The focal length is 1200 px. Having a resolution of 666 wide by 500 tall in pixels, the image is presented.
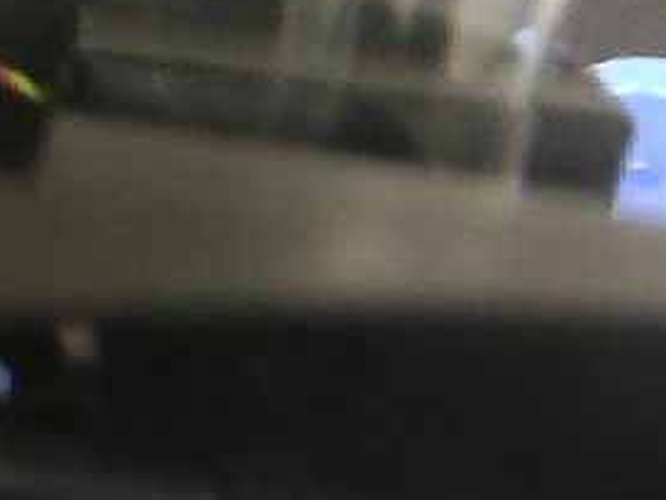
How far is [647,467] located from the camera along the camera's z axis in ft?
0.244

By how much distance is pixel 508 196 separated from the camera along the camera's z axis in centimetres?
7.3

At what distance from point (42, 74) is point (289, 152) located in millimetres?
39

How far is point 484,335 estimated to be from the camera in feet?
0.211

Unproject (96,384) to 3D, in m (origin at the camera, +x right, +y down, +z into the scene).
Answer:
(-0.012, 0.007, 0.060)

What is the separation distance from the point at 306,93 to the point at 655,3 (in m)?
0.411

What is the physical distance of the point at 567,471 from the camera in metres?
0.073

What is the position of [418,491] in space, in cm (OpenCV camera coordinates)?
(0.5, 1.4, 7.0)

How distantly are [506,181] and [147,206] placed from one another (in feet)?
0.113

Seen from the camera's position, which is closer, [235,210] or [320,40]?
[235,210]

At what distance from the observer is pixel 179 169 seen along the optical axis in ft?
0.219

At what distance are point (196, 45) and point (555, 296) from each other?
0.129 ft

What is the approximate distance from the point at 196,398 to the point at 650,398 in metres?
0.026

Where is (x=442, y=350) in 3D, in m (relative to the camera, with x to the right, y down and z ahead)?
(0.006, 0.005, 0.064)

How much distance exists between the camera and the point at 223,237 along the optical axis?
6.3 centimetres

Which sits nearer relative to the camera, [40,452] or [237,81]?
[40,452]

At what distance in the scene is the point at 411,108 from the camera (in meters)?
0.088

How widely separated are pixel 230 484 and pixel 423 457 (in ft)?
0.035

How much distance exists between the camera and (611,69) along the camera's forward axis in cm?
42.0

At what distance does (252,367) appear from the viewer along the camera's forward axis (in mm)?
61

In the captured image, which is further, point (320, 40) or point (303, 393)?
point (320, 40)
